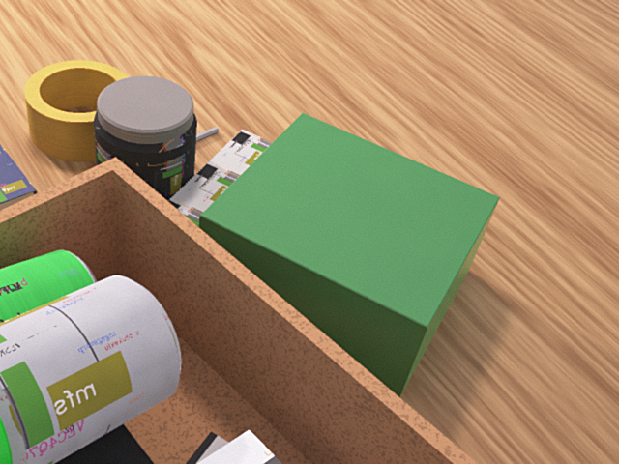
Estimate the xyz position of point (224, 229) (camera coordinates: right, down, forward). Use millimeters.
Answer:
(-63, -2, 585)

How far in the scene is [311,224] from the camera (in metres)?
0.60

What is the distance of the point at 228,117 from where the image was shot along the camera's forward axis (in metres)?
0.83

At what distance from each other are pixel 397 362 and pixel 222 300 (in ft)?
0.46

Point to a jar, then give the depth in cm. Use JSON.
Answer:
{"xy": [51, 377], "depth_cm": 40.1}

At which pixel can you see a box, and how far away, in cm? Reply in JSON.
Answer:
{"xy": [354, 240], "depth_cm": 59.4}

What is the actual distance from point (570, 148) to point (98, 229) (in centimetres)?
54.2

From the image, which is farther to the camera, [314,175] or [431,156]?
[431,156]

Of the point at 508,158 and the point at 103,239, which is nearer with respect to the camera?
the point at 103,239

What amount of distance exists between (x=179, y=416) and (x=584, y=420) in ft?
1.03

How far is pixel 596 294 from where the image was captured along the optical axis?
0.72 m

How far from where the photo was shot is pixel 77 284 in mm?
503

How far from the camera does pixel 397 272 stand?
22.70 inches

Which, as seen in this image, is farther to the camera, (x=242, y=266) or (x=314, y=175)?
(x=314, y=175)

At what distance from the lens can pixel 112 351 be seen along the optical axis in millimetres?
426

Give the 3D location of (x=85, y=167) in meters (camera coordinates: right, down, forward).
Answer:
(-0.214, -0.062, 0.743)

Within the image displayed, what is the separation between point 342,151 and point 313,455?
0.26 meters

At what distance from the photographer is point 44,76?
29.78 inches

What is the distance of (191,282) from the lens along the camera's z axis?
0.56 m
